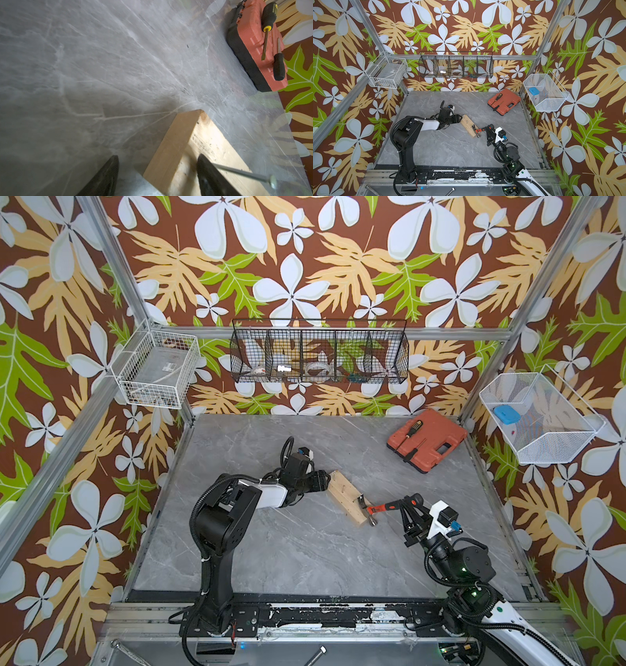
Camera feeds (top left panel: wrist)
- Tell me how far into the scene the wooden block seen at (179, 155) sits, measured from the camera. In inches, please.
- 3.7 inches.
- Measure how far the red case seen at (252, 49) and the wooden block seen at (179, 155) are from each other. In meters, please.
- 0.300 meters.
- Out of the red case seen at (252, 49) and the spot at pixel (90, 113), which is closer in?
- The spot at pixel (90, 113).
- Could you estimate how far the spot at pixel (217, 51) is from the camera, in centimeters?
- 24.8 centimeters.
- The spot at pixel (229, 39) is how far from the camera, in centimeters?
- 27.5 centimeters.
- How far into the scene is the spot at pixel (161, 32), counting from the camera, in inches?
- 6.6 inches.
